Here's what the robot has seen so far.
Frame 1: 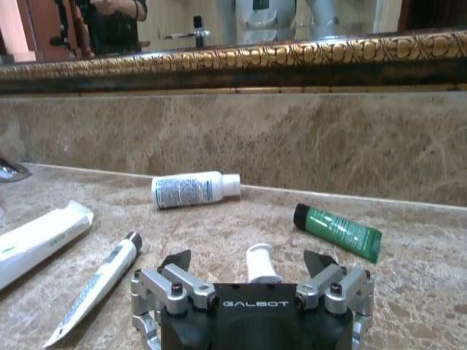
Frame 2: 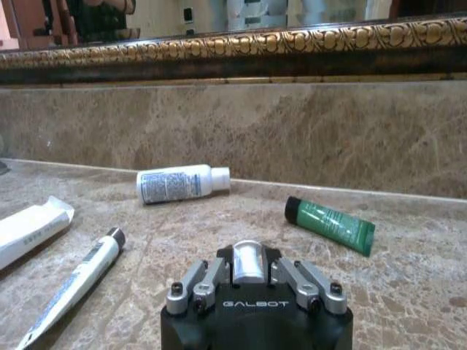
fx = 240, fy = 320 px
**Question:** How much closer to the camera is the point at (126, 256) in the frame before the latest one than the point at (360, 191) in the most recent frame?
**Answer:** 10.0 centimeters.

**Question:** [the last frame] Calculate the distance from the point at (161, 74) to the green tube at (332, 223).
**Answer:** 32.4 centimeters.

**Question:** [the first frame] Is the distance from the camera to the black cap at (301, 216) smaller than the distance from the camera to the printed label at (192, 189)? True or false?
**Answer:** True.

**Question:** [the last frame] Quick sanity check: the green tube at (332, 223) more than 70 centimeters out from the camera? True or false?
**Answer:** False.

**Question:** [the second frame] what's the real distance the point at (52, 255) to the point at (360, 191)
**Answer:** 42.2 centimeters.

